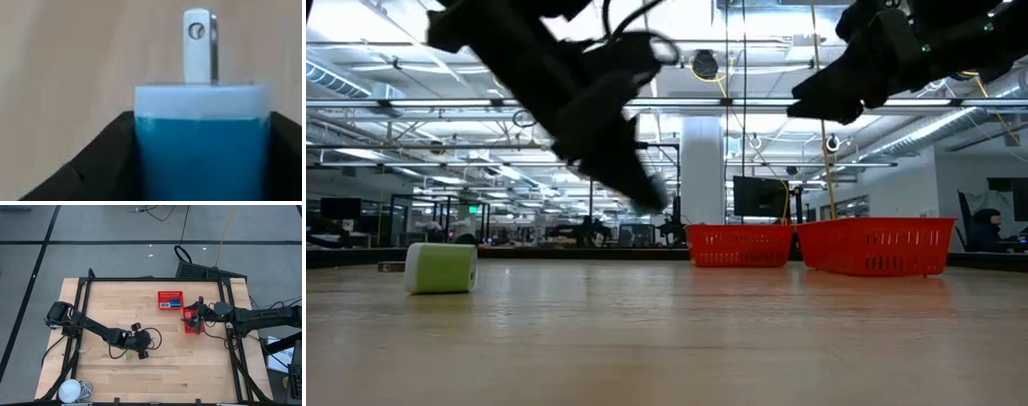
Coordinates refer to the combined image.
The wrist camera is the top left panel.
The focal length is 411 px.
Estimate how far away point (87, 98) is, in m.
0.19
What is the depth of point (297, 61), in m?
0.18
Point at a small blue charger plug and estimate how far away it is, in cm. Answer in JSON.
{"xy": [202, 183], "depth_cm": 8.7}
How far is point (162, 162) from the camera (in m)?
0.09
